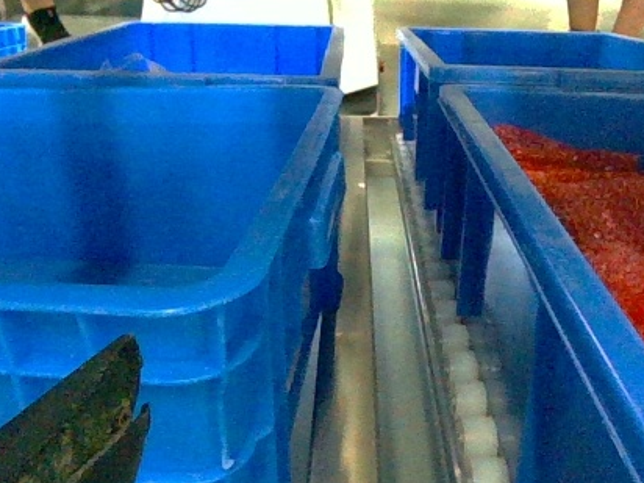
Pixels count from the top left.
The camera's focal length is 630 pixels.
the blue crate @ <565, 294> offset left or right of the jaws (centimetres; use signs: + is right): 6.9
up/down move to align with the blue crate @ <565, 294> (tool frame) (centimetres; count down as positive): 6.8
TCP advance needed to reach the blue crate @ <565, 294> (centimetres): 10.3
